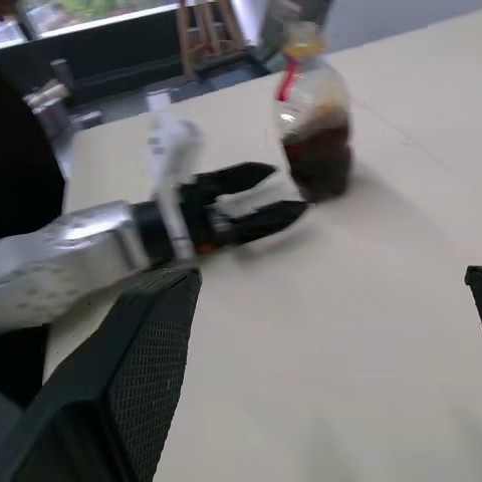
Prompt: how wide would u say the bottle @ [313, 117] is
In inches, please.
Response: around 2.5 inches

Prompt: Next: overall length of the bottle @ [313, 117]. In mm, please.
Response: around 158 millimeters

